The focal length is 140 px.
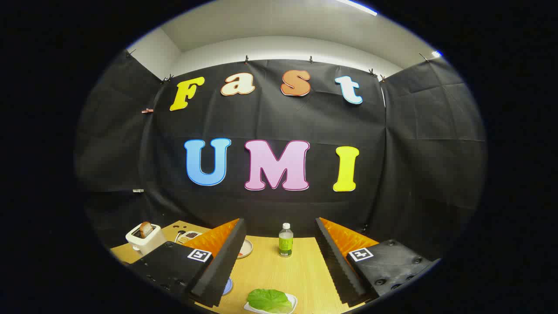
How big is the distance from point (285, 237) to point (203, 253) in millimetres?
506

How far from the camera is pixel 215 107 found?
76.6 centimetres

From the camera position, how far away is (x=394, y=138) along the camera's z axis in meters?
0.712

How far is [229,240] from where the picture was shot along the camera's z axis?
0.303ft

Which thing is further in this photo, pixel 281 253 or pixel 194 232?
pixel 194 232

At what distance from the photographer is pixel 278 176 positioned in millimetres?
759

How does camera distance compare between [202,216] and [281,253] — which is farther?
[202,216]

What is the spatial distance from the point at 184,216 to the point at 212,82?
111.4cm

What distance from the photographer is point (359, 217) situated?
30.60 inches

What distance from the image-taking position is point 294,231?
75.8 centimetres

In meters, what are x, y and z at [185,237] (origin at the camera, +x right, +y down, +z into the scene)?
(-0.530, 0.465, 0.533)

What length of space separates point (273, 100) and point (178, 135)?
685 millimetres

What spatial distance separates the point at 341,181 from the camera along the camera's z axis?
77.2 cm

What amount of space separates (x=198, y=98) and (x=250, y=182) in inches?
29.67

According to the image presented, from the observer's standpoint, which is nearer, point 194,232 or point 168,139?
point 194,232

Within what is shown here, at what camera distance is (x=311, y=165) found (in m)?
0.765

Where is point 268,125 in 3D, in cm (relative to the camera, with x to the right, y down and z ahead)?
(-8.0, -23.4, 76.5)
